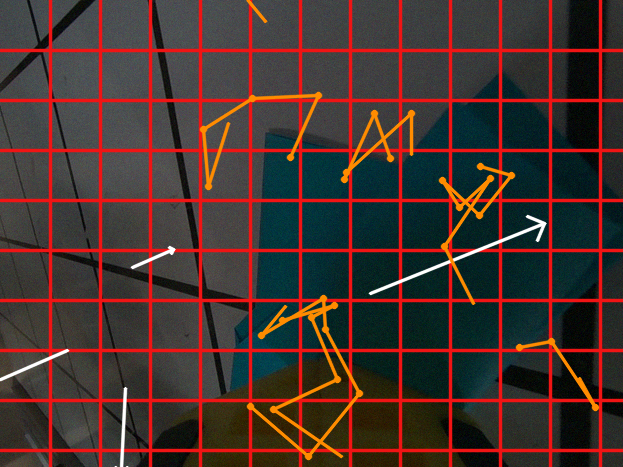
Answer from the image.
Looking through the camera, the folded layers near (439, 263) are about 6 cm away.
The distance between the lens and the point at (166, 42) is 11 cm.
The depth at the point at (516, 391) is 6 cm.
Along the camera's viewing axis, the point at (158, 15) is 11 cm out.
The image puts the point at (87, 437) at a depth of 30 cm.
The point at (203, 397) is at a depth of 14 cm.
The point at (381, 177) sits 7 cm from the camera.
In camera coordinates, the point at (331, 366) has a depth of 8 cm.
